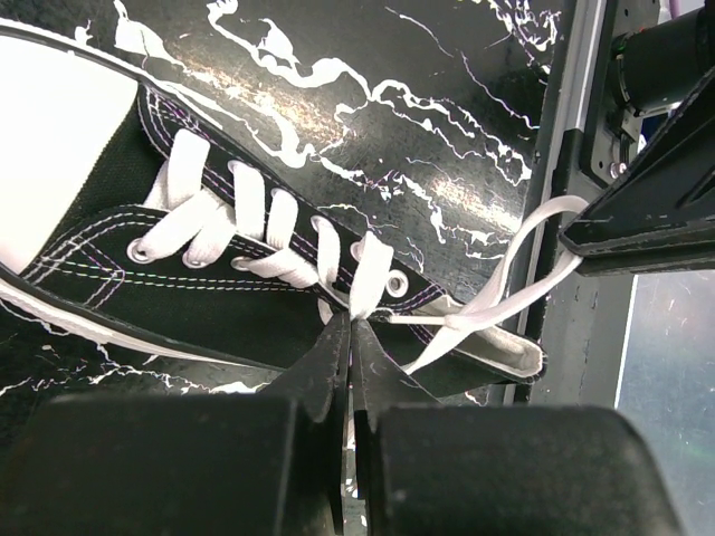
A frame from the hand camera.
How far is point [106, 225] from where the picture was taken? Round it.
13 cm
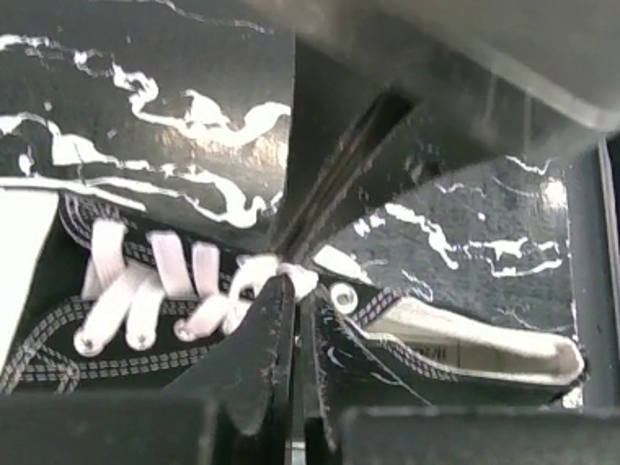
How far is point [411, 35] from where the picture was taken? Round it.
5 cm
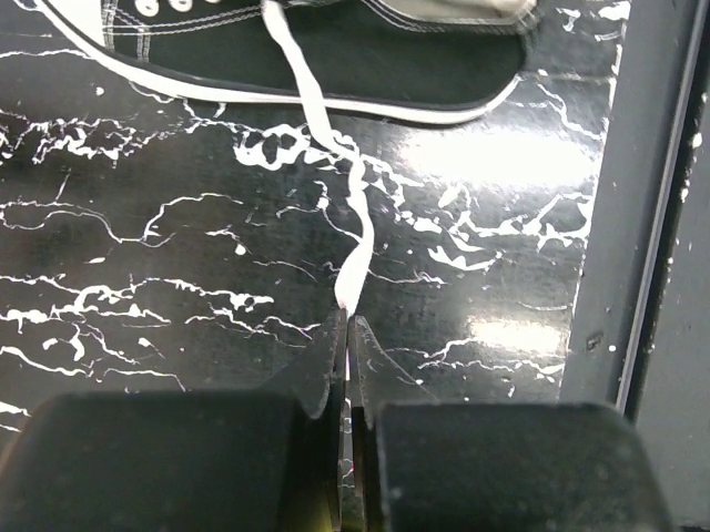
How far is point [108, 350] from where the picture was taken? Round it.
28 cm
